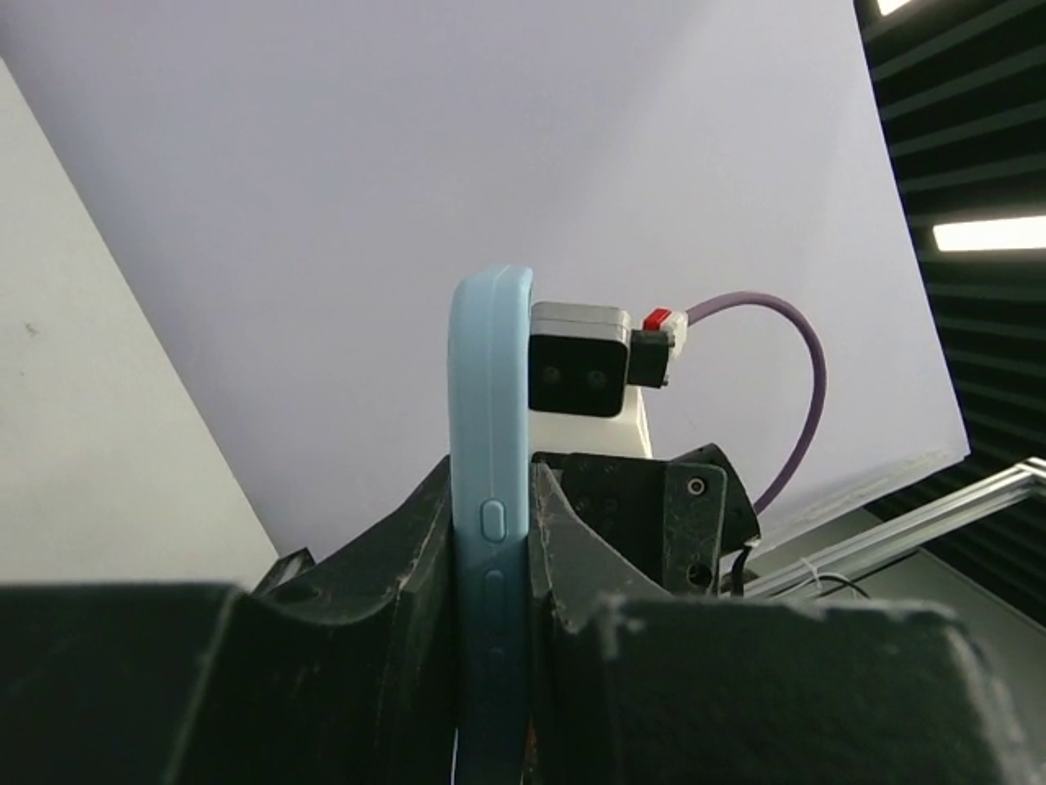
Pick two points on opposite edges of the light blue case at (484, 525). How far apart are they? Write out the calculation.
True size ~ 1.2 cm
Edges: (453, 525), (529, 526)
Size in pixels = sqrt((529 - 453)**2 + (526 - 525)**2) = 76 px
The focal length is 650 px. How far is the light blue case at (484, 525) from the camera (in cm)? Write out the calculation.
Distance from the camera = focal length * true size / size in pixels = 650 * 1.2 / 76 = 10.3 cm
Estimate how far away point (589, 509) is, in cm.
24.2
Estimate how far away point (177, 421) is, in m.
0.69
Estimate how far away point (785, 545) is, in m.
0.95
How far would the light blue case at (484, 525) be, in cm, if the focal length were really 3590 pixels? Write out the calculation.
Distance from the camera = focal length * true size / size in pixels = 3590 * 1.2 / 76 = 56.7 cm
